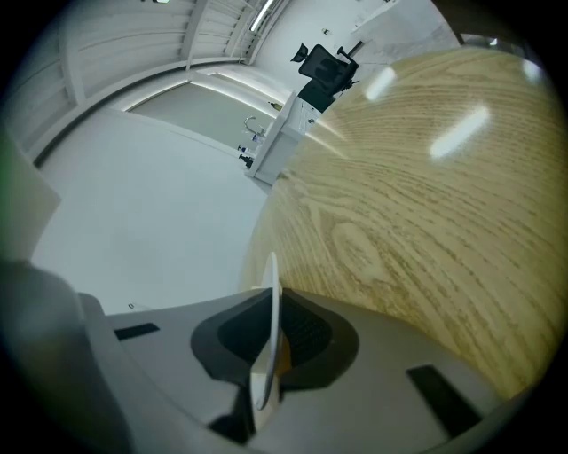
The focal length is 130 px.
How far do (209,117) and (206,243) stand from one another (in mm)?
1491

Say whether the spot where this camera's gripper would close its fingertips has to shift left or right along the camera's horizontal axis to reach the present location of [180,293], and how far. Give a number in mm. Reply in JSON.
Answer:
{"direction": "left", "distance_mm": 476}

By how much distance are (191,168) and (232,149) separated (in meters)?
0.386

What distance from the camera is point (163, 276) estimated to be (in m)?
0.484

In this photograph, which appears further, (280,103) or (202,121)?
(280,103)

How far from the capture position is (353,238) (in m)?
0.086

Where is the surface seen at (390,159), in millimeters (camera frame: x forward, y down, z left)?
(73, -45, -74)

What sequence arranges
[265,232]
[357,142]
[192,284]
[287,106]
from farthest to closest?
[287,106]
[192,284]
[265,232]
[357,142]

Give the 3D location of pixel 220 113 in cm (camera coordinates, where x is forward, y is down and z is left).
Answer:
(129.6, -137.8, 78.1)

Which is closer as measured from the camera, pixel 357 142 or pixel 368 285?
pixel 368 285

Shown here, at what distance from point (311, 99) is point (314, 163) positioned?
2399 millimetres

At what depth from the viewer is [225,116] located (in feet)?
4.301

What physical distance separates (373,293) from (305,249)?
8.1 centimetres

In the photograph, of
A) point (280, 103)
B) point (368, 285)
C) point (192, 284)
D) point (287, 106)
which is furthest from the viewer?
point (280, 103)

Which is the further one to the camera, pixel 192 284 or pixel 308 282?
pixel 192 284

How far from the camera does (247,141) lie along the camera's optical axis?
1290mm

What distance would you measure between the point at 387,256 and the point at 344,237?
3.6 centimetres

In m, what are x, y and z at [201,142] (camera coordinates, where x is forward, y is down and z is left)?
(0.844, -0.627, 0.634)

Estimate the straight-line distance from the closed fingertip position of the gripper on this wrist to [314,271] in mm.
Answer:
36

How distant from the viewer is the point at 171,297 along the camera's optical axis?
1.536 ft

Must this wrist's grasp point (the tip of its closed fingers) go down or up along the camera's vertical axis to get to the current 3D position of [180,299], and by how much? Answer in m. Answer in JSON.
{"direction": "down", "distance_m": 0.302}

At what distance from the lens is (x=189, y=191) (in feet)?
2.263

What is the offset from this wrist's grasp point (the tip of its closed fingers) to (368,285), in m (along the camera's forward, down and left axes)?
(-0.042, -0.018, -0.055)

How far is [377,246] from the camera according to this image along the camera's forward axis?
0.223ft

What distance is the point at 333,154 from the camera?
0.478 ft

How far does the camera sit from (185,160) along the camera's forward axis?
2.405 feet

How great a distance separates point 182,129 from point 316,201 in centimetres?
130.9
